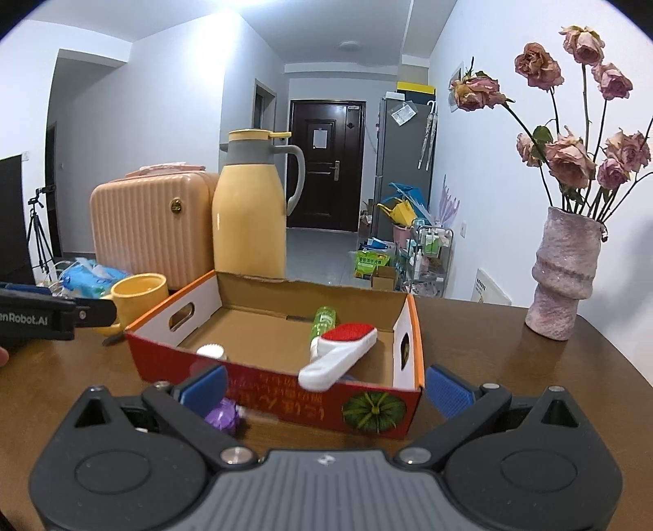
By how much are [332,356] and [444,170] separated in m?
2.418

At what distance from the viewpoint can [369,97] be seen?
12.505ft

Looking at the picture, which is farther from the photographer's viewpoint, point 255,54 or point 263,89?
point 263,89

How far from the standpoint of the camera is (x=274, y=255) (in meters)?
0.530

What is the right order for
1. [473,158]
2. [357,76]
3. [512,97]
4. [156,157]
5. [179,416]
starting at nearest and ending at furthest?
[179,416], [512,97], [473,158], [156,157], [357,76]

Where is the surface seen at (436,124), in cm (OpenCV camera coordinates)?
(104.3, -162.8, 243.7)

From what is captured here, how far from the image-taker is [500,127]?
1.108 meters

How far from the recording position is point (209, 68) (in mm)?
2083

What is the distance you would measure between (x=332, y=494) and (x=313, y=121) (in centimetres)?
488.2

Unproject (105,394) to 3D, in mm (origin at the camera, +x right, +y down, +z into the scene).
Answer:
(-66, 29, 69)

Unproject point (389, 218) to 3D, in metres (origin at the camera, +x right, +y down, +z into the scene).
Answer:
(0.606, -0.752, 2.896)

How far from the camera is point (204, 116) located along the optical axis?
228.4cm

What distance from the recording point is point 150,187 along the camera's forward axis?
18.35 inches

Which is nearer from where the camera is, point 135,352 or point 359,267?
point 135,352

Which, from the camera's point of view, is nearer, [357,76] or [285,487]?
[285,487]

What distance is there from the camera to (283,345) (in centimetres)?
42.4

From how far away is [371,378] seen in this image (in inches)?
14.35

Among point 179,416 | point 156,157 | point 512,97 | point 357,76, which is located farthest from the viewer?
point 357,76

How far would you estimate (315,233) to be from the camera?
4.665 meters

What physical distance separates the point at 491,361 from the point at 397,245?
240.1 cm

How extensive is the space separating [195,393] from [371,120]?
15.500 ft

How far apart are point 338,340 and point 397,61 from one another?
441.2cm

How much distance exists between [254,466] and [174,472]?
17mm
